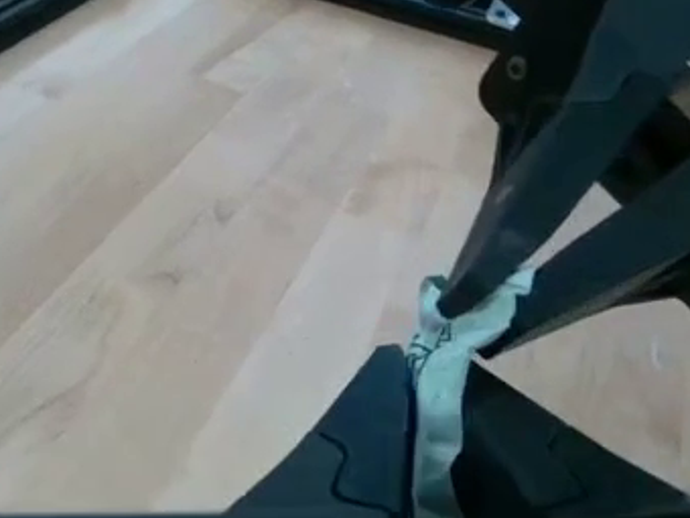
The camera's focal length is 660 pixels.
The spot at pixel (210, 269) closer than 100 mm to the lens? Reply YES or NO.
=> NO
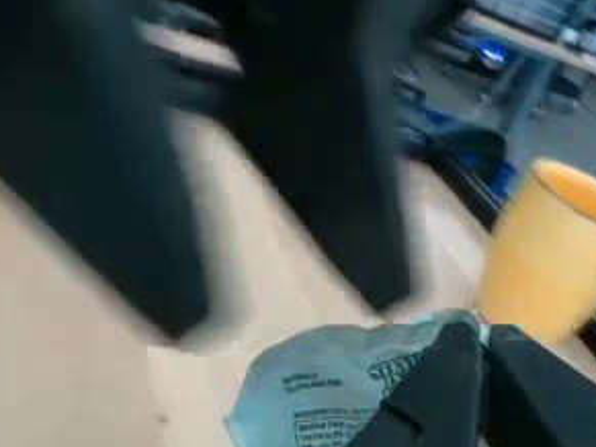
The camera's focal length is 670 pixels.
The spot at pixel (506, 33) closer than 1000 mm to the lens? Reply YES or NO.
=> NO
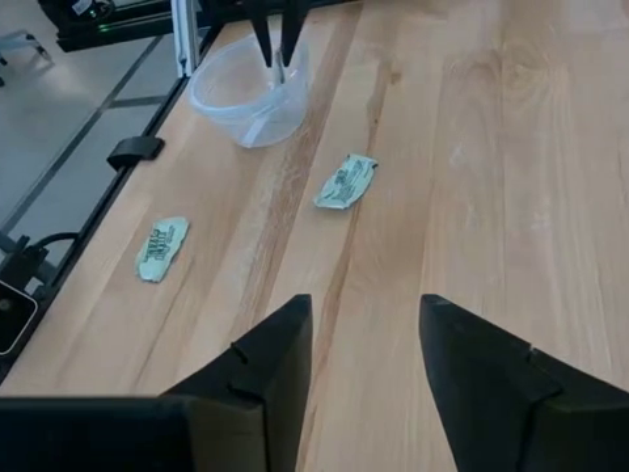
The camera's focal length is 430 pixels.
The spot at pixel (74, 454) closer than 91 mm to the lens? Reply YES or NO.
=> YES
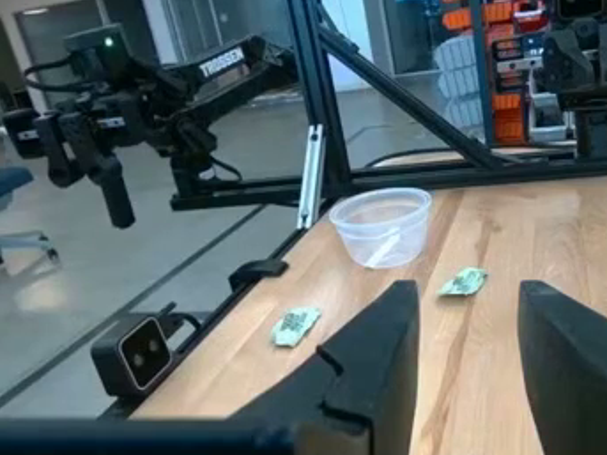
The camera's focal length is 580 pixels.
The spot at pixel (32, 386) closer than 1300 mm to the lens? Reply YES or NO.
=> NO
